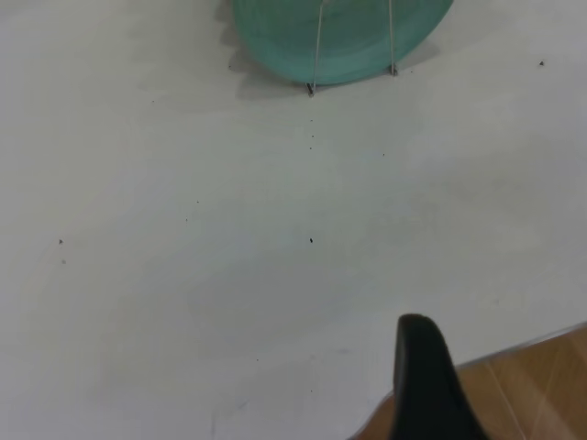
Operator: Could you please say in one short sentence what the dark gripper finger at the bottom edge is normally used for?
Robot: It is normally used for grasping and holding objects.
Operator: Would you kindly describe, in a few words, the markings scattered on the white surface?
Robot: Small dark specks
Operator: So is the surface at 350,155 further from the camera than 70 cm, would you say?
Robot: No.
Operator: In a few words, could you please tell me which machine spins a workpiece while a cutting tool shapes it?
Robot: A lathe
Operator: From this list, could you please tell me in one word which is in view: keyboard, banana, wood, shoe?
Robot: Wood
